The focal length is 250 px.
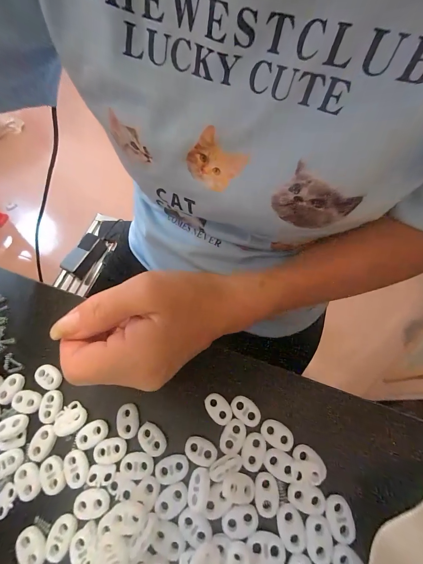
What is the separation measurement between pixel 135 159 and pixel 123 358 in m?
0.176

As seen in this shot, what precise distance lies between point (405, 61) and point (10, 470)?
13.55 inches

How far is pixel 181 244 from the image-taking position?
0.292 m

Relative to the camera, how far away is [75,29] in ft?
0.550

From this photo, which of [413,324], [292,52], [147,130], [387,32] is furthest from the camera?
[413,324]

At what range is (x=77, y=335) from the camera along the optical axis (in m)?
0.149

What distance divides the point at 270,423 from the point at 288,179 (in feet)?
0.569

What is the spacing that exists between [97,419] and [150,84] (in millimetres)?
246

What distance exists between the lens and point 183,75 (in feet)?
0.571

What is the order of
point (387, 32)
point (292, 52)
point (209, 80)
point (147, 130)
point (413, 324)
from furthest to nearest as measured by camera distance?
point (413, 324) > point (147, 130) > point (209, 80) > point (292, 52) > point (387, 32)

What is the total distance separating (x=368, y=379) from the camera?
2.936 feet

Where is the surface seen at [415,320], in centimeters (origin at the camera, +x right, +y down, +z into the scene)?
(68.2, 12.8, 84.6)

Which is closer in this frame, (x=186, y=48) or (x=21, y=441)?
(x=186, y=48)

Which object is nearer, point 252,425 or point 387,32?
point 387,32

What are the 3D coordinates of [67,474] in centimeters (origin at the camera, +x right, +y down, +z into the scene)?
(-9.8, 13.1, 17.2)

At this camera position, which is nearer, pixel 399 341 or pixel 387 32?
pixel 387 32

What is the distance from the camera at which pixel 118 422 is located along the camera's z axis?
0.183 metres

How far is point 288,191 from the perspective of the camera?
0.613 feet

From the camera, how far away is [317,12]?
134mm

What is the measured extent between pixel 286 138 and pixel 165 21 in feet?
0.341

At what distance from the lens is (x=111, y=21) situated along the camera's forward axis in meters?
0.156

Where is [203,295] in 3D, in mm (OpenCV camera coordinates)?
(-6, 9, 170)
